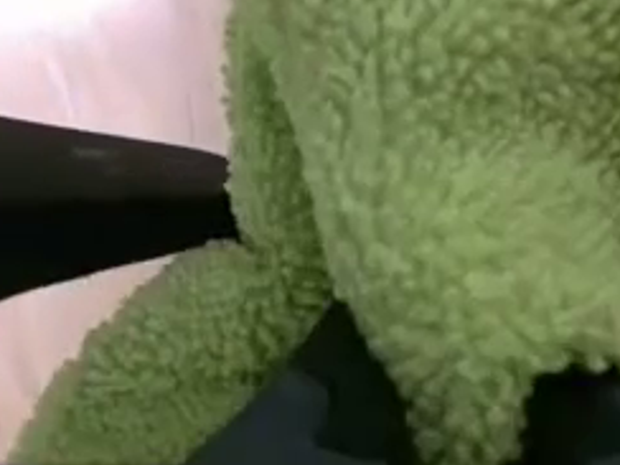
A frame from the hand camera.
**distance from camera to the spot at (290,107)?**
3.6 in

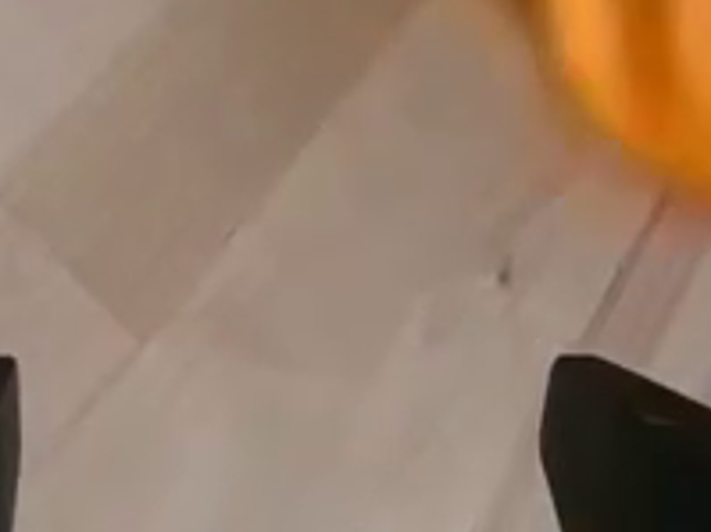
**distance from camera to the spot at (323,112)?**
11.1 in

